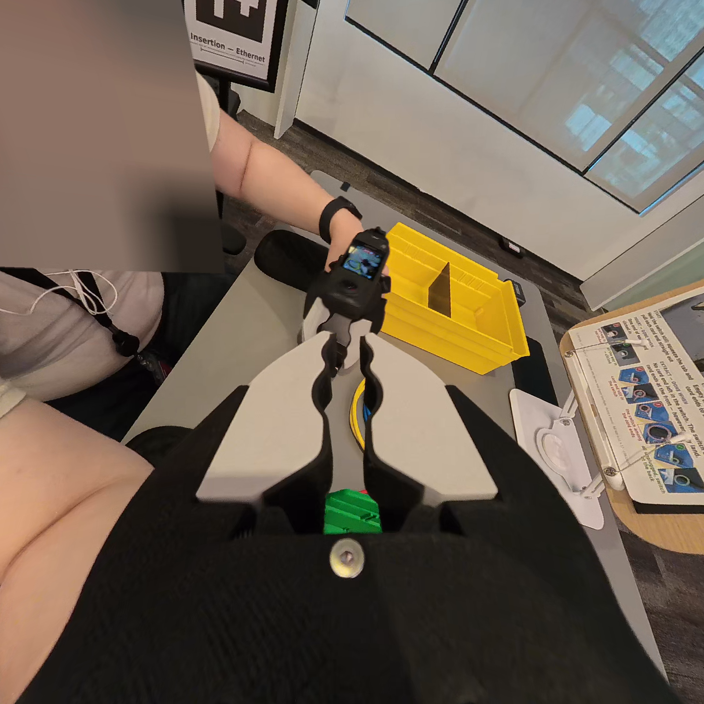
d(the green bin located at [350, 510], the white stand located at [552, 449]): 0.44 m
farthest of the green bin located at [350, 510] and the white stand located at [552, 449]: the white stand
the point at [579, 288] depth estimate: 3.24 m
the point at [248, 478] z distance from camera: 0.07 m
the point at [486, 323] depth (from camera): 0.64 m
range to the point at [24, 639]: 0.17 m
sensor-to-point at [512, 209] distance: 2.81 m
